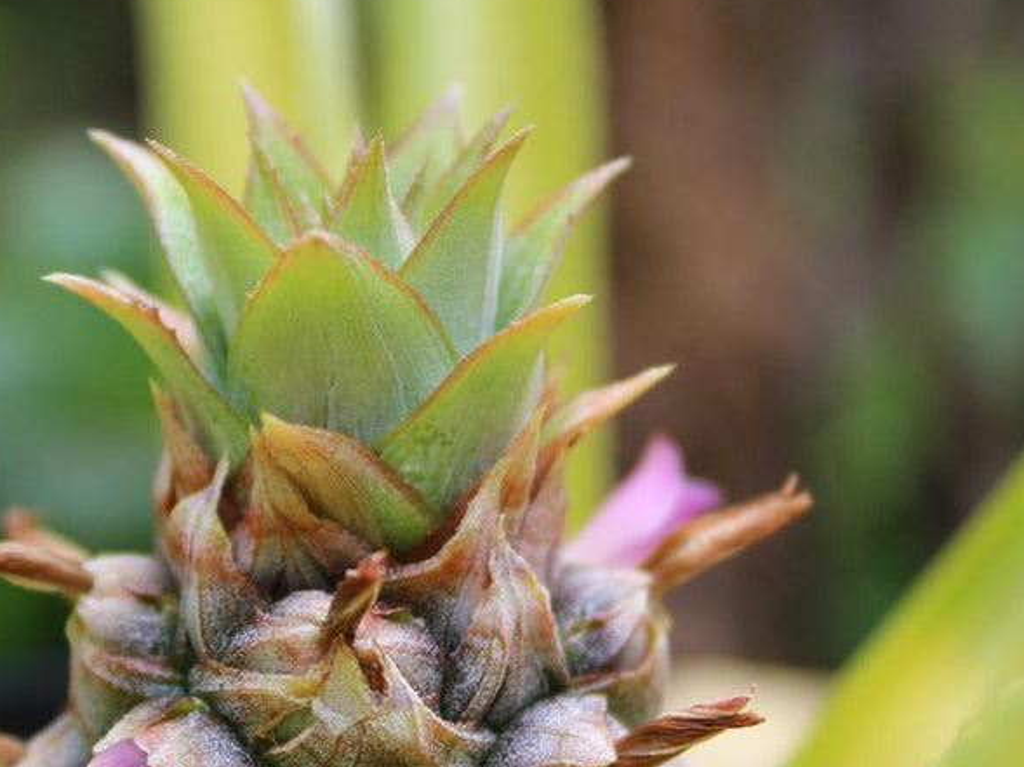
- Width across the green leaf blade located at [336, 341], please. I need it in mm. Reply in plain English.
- The green leaf blade located at [336, 341] measures 17 millimetres across.
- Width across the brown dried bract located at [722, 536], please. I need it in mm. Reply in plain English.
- The brown dried bract located at [722, 536] measures 4 millimetres across.
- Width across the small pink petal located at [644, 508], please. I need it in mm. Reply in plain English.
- The small pink petal located at [644, 508] measures 6 millimetres across.
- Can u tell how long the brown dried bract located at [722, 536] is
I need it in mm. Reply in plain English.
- Judging from the image, the brown dried bract located at [722, 536] is about 15 millimetres long.
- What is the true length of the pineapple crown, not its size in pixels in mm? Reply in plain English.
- The longest visible dimension of the pineapple crown is 49 millimetres.
